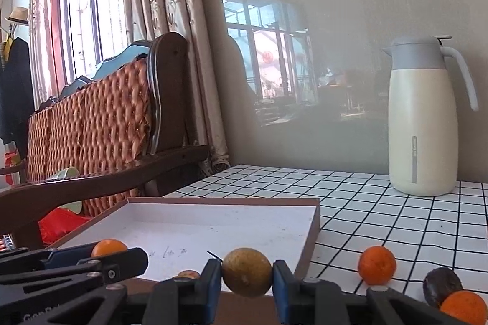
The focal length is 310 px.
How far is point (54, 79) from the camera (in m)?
1.689
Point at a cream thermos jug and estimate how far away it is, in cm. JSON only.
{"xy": [422, 106], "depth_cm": 43.3}
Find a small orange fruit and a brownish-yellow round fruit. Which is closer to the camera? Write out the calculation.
Small orange fruit: pixel (376, 267), depth: about 27.6 cm
Brownish-yellow round fruit: pixel (246, 268), depth: about 12.9 cm
Depths: 12.9 < 27.6
Closer to the camera: brownish-yellow round fruit
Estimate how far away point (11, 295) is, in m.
0.099
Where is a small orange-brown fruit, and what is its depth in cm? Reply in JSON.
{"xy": [466, 306], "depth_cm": 18.3}
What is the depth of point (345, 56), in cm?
61.7
